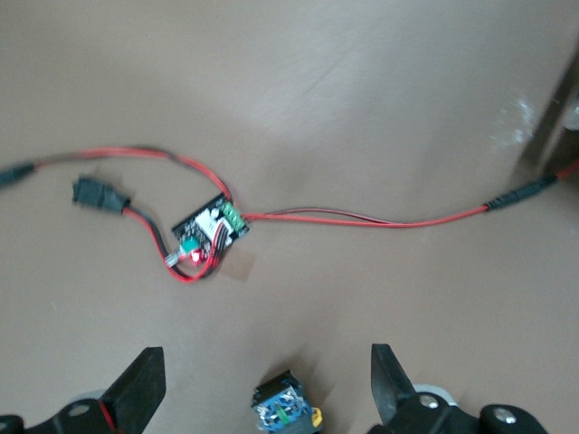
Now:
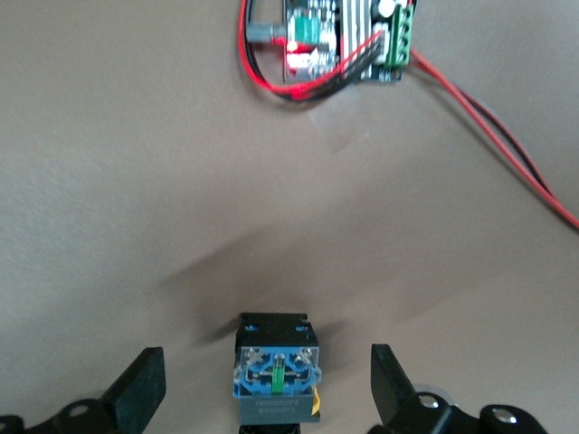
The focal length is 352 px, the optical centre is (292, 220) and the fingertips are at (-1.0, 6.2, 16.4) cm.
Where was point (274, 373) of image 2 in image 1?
[278, 413]
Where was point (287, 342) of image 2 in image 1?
[274, 392]
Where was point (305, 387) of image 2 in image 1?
[300, 412]
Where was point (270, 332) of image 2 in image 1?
[268, 391]
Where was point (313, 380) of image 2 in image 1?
[301, 406]
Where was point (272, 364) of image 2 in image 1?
[274, 409]
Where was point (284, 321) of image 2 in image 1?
[275, 381]
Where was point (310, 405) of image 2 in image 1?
[310, 422]
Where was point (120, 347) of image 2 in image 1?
out of view
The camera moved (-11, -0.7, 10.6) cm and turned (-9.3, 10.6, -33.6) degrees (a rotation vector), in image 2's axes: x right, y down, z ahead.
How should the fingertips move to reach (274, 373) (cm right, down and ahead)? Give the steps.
In image 1: (278, 413)
Lens distortion: small
Without the rotation = (278, 413) rotated by (9.3, -10.6, 33.6) degrees = (130, 298)
Shift in x = 130 - 274 = -144 px
Pixels from centre = 130 - 292 = -162 px
Depth = (focal length × move right - pixels from centre × move ahead) / shift = (352 × (-11) - (-162) × 10.6) / (-144) = (-3872 - (-1717.2)) / (-144) = -2154.8 / (-144) = 15.0 cm
Right of the camera = (x - centre x) × depth / focal length = (274 - 292) × 15.0 / 352 = -0.8 cm
Down from the camera = (y - centre y) × depth / focal length = (373 - 220) × 15.0 / 352 = 6.5 cm
From the fingertips = (right, down, depth) - fingertips = (-0.8, 6.5, 15.0) - (-1.0, 6.2, 16.4) = (0.2, 0.3, -1.4) cm
Would the fingertips close on that exact spot? yes
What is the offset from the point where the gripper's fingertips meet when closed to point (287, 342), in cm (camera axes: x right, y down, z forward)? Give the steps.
In image 1: (274, 392)
Lens distortion: small
Without the rotation = (274, 392) rotated by (9.3, -10.6, 33.6) degrees = (137, 279)
Shift in x = 137 - 287 = -150 px
Pixels from centre = 137 - 292 = -155 px
Depth = (focal length × move right - pixels from centre × move ahead) / shift = (352 × (-11) - (-155) × 10.6) / (-150) = (-3872 - (-1643)) / (-150) = -2229 / (-150) = 14.9 cm
Right of the camera = (x - centre x) × depth / focal length = (287 - 292) × 14.9 / 352 = -0.2 cm
Down from the camera = (y - centre y) × depth / focal length = (342 - 220) × 14.9 / 352 = 5.2 cm
From the fingertips = (right, down, depth) - fingertips = (-0.2, 5.2, 14.9) - (-1.0, 6.2, 16.4) = (0.8, -1.0, -1.5) cm
Would the fingertips close on that exact spot? maybe
